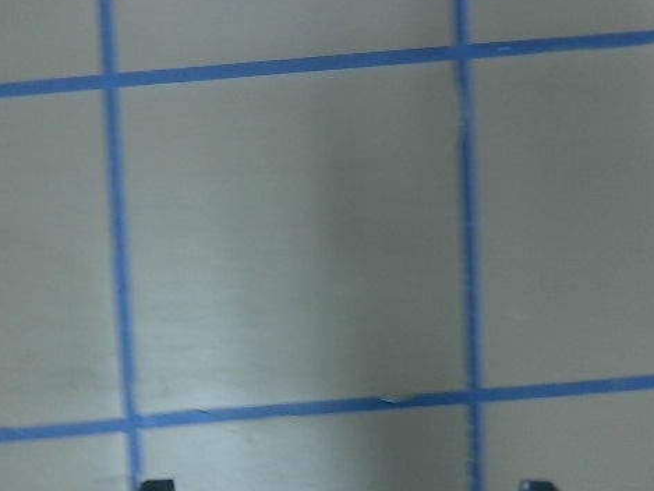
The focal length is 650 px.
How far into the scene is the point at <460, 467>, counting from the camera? approx. 18.1 inches
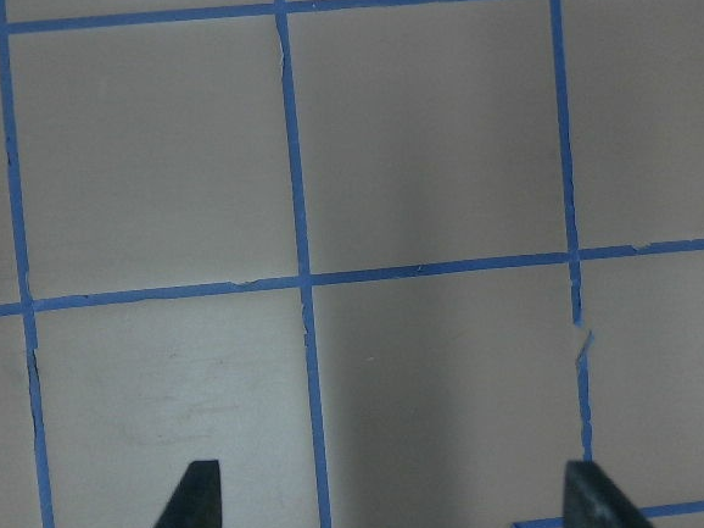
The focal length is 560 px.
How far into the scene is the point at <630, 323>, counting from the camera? approx. 20.2 inches
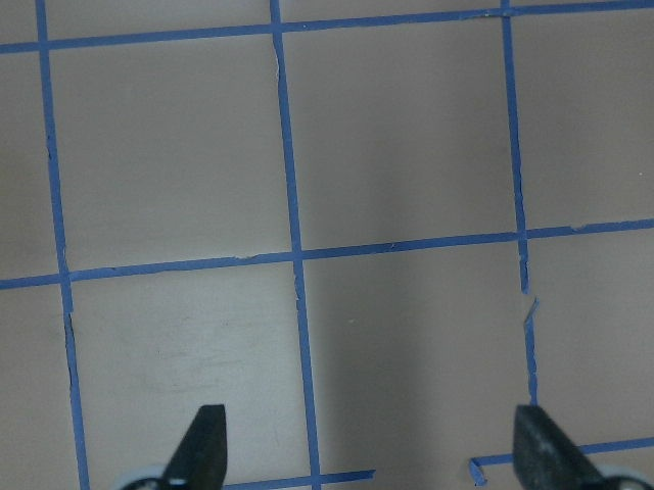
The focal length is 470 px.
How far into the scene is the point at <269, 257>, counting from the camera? approx. 19.6 inches
